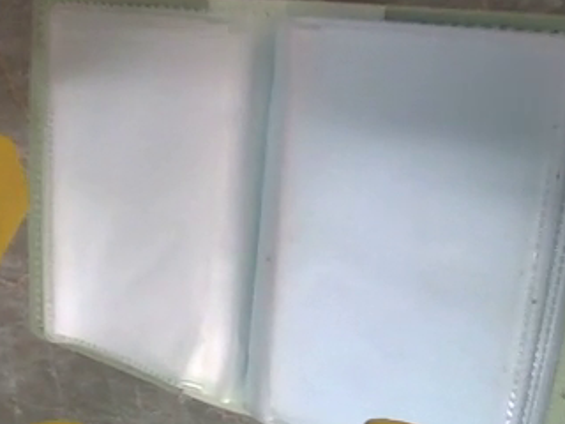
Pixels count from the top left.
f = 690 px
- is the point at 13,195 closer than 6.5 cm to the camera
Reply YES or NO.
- NO
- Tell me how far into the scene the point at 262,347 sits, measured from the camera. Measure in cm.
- It's roughly 16.9 cm from the lens.
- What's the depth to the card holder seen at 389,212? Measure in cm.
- It's roughly 14.6 cm from the lens.
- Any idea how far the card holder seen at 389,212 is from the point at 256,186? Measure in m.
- That's roughly 0.032 m.
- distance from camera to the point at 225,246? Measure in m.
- Roughly 0.169 m from the viewpoint.
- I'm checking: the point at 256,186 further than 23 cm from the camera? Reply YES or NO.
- NO
